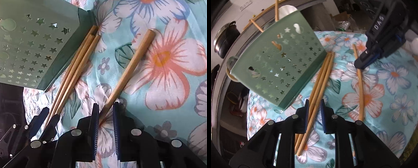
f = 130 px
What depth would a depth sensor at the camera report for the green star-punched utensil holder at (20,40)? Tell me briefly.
Roughly 13.5 centimetres.

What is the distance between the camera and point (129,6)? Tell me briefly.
The depth is 10.8 centimetres.

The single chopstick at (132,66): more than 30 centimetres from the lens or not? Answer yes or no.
No

